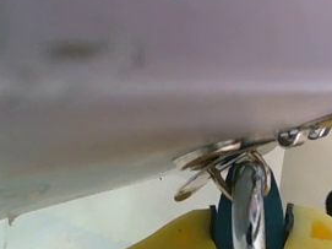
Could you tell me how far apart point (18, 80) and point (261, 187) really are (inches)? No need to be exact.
Looks like 2 in.
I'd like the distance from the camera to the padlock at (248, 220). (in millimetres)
I'd say 75 mm.
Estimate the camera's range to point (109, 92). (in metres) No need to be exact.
Somewhere near 0.05 m.
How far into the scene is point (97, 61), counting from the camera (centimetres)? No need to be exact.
It's about 4 cm away.
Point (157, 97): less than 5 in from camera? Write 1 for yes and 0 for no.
1
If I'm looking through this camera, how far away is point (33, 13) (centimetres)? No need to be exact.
Point (33, 13) sits about 4 cm away.
